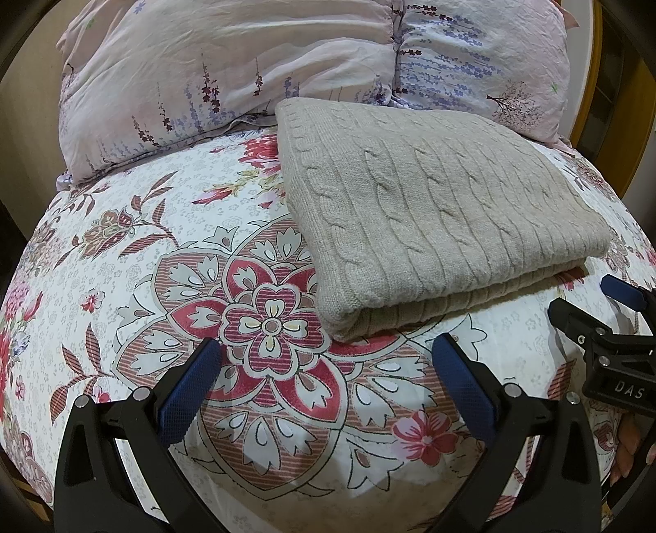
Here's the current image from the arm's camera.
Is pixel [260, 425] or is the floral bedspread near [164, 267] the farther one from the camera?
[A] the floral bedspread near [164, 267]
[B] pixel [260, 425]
A
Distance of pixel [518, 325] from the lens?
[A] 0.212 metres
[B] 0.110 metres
B
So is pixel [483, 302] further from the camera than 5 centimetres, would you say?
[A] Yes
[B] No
A
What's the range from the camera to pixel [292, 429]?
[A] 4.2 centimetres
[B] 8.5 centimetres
B
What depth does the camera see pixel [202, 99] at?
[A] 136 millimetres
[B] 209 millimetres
B
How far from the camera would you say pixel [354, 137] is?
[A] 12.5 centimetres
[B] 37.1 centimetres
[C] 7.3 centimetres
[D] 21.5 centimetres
A
